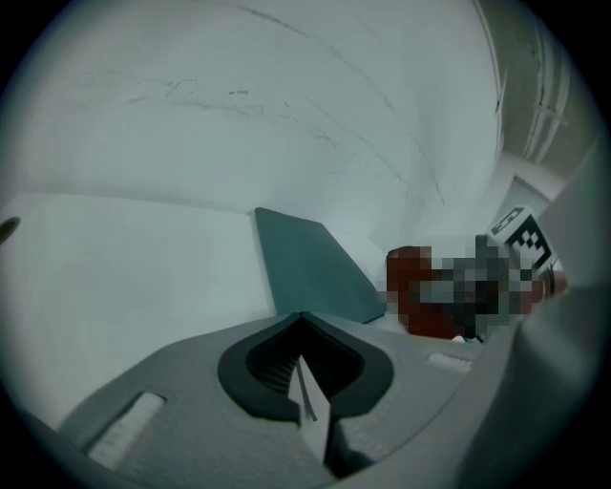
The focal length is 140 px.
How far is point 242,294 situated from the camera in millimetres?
133

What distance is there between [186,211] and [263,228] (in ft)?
0.395

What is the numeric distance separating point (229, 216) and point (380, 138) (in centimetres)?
34.0

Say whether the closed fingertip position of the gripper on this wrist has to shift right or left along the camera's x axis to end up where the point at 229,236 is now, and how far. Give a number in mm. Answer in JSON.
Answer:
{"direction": "left", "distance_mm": 111}

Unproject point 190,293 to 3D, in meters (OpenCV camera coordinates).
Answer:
(-0.103, 0.046, 0.106)

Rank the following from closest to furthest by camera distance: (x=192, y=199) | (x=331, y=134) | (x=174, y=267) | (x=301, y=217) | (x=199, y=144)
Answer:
(x=174, y=267), (x=199, y=144), (x=192, y=199), (x=331, y=134), (x=301, y=217)

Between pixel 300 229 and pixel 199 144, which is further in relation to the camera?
pixel 300 229

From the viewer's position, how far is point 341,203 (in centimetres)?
31.9

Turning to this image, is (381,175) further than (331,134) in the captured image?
Yes

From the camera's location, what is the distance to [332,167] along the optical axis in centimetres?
25.7

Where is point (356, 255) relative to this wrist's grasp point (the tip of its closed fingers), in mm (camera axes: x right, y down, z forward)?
(106, -26, 199)

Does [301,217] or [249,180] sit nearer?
[249,180]

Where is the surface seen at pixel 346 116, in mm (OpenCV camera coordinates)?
(72, -225, 201)

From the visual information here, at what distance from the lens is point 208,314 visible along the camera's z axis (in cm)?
10.2

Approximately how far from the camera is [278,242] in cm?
20.4

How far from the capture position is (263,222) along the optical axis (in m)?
0.224

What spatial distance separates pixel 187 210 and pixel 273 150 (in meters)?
0.161

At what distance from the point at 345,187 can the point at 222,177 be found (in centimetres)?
23.7

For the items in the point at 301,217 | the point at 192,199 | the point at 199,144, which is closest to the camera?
the point at 199,144

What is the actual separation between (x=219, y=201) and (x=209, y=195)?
1.8 cm

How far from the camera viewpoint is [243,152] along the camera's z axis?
0.609 ft

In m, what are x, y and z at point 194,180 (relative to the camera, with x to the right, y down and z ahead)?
(-0.167, -0.095, 0.176)

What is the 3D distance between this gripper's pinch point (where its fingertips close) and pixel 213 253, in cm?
12.8

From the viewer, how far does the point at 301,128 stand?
0.194 meters

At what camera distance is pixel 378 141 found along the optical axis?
253mm

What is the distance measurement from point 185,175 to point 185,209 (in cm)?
5.2
